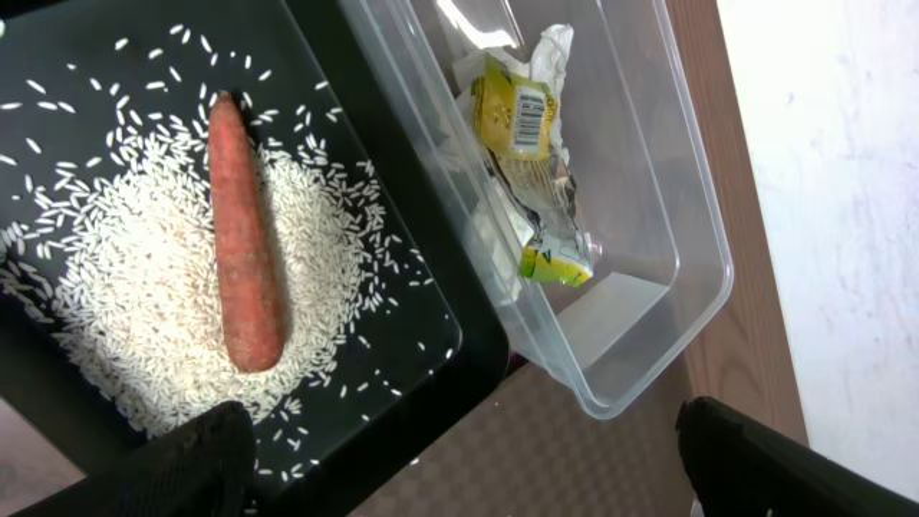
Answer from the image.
The black tray located at (68, 33): left or right of the hand?

left

What is the distance between the camera and the black tray located at (68, 33) in cm?

19.0

